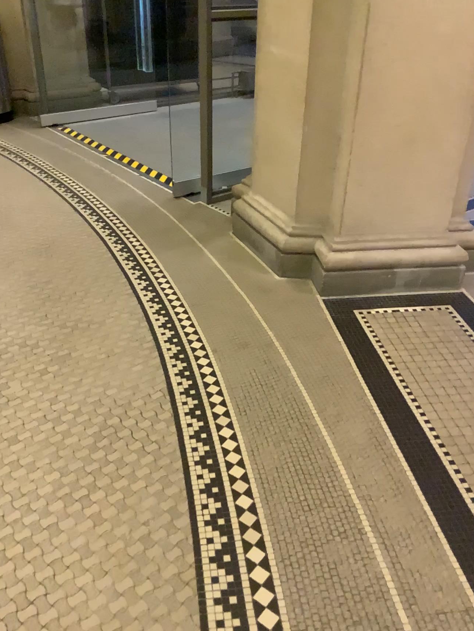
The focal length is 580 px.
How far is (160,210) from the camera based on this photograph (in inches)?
152

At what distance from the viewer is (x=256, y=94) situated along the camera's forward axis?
9.95ft

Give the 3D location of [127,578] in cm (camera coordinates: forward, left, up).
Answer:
(155, 29, -70)

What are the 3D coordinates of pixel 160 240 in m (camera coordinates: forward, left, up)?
(3.45, 0.45, 0.44)

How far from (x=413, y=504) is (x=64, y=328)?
1632 mm

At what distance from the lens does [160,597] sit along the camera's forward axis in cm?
151

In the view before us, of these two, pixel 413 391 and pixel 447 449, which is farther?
pixel 413 391

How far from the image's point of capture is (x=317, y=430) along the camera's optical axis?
6.79 feet

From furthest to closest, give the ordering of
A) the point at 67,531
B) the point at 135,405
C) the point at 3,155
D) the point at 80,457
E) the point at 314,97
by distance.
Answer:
the point at 3,155 > the point at 314,97 > the point at 135,405 > the point at 80,457 > the point at 67,531

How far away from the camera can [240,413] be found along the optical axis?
7.01ft

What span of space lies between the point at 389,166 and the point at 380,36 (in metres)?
0.55

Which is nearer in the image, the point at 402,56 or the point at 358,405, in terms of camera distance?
the point at 358,405

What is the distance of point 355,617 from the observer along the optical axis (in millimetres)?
1480

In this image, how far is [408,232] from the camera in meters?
2.88

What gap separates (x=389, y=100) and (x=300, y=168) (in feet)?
1.77

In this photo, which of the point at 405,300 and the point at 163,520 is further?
the point at 405,300

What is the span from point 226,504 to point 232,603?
323mm

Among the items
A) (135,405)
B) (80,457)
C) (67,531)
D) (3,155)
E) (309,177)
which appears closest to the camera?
(67,531)

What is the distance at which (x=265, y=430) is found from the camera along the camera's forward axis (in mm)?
2063

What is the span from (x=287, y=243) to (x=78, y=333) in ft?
3.90

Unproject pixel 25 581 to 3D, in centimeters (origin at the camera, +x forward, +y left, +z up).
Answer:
(153, 56, -71)

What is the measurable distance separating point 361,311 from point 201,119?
178 cm

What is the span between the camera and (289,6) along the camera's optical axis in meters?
2.68
